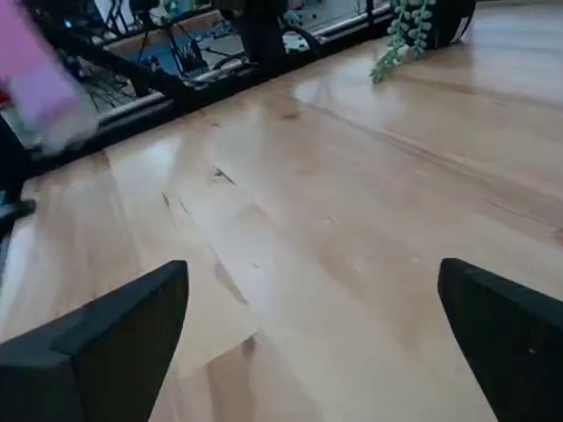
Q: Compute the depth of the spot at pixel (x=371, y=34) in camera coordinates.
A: about 58.3 cm
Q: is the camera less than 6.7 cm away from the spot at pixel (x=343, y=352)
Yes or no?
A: no
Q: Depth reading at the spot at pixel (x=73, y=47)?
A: about 41.6 cm
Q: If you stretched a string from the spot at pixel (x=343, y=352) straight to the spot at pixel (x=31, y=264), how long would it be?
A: about 24.9 cm
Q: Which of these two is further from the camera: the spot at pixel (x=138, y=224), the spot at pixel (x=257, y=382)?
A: the spot at pixel (x=138, y=224)
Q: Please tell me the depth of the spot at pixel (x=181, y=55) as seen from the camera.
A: about 188.0 cm
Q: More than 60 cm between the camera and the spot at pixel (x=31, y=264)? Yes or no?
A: no
